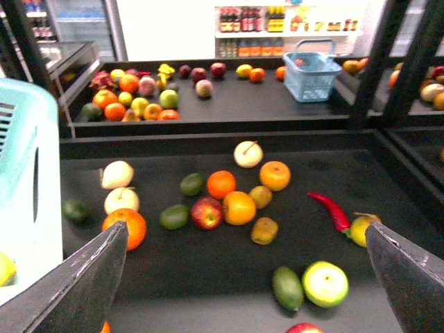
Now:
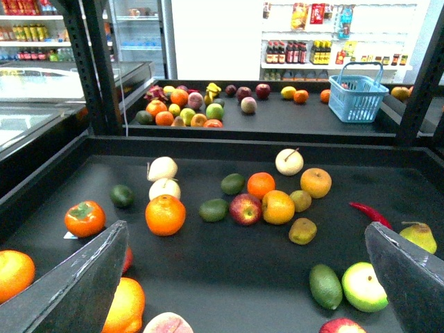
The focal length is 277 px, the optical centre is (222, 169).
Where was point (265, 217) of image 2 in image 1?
[227, 220]
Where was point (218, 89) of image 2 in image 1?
[171, 71]
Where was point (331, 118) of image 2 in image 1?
[288, 98]
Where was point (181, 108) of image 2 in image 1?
[132, 97]
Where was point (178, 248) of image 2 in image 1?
[141, 263]
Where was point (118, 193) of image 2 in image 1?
[70, 210]
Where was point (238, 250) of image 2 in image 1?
[202, 258]
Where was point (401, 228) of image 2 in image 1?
[353, 219]
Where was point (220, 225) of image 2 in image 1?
[183, 232]
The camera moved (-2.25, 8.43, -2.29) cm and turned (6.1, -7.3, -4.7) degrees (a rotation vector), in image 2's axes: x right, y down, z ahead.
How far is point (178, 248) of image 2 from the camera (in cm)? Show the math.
Match in image 1: (141, 263)
Lens distortion: small
With the camera's turn undone = (141, 263) rotated by (-6.1, 7.3, 4.7) degrees = (167, 288)
Shift in y = 288 - 248 = 40 px
Pixels from centre = 288 - 169 = 119 px
Depth = (focal length * move down - pixels from centre * move ahead) / shift = (277 * 8.43 - 119 * (-2.29)) / 40 = (2335.11 - (-272.51)) / 40 = 2607.62 / 40 = 65.2 cm
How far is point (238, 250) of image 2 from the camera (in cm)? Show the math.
Match in image 1: (202, 258)
Lens distortion: small
With the camera's turn undone = (202, 258) rotated by (-6.1, 7.3, 4.7) degrees = (228, 291)
Shift in y = 291 - 250 = 41 px
Pixels from centre = 291 - 169 = 122 px
Depth = (focal length * move down - pixels from centre * move ahead) / shift = (277 * 8.43 - 122 * (-2.29)) / 41 = (2335.11 - (-279.38)) / 41 = 2614.49 / 41 = 63.8 cm
